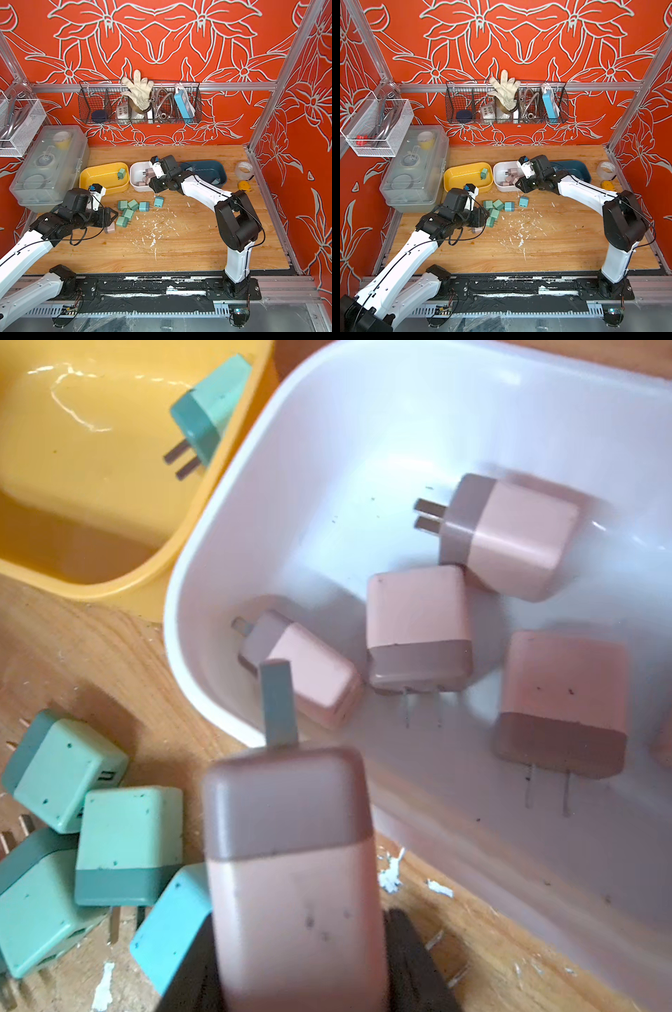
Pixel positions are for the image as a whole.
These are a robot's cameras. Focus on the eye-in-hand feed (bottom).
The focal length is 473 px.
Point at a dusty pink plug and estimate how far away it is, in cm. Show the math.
Position in the image: (287, 841)
Opposite edges: (209, 880), (375, 862)
Apparent span = sqrt((375 - 209)^2 + (880 - 862)^2) = 167 px
Actual span: about 2.6 cm
Depth = focal length * actual span / apparent span = 473 * 2.6 / 167 = 7.4 cm
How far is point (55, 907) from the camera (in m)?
0.21
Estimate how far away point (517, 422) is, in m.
0.19
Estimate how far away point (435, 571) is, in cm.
19.5
